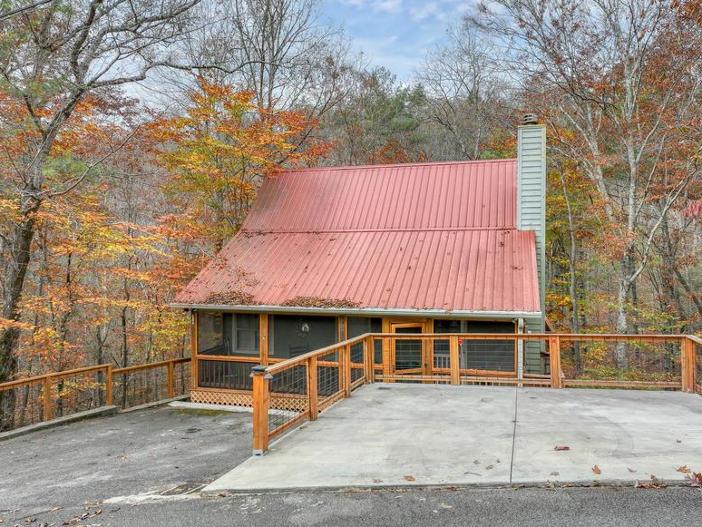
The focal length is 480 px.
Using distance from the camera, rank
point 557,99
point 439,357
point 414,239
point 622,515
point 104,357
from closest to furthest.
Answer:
1. point 622,515
2. point 439,357
3. point 414,239
4. point 557,99
5. point 104,357

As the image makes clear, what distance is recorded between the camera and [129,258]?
1493 cm

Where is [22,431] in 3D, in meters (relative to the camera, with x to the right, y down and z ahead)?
(-5.83, 2.97, 8.56)

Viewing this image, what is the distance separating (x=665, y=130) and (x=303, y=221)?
29.7 ft

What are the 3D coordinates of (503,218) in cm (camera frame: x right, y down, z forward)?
(348, -103, 1097)

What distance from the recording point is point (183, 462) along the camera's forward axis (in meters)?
5.82

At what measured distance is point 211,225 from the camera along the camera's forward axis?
14.5 meters

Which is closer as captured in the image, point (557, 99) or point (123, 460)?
point (123, 460)

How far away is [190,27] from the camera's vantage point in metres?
11.5

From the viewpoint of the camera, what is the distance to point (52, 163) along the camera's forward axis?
9491mm

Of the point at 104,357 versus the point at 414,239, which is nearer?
the point at 414,239

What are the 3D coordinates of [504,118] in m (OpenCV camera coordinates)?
(5.30, -5.00, 16.61)

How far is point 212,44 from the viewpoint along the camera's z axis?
58.1 feet

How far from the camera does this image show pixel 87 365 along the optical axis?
16.1 metres

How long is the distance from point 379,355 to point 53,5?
342 inches

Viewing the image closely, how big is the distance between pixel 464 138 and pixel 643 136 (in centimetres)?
888

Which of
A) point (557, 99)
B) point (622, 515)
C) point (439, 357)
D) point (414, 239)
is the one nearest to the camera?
point (622, 515)

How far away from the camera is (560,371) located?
753 cm

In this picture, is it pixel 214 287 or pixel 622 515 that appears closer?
pixel 622 515

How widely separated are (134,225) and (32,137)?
2.91 metres

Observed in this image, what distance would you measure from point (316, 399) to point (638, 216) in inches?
519

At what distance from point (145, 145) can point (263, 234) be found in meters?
4.11

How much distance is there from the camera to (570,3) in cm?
1189
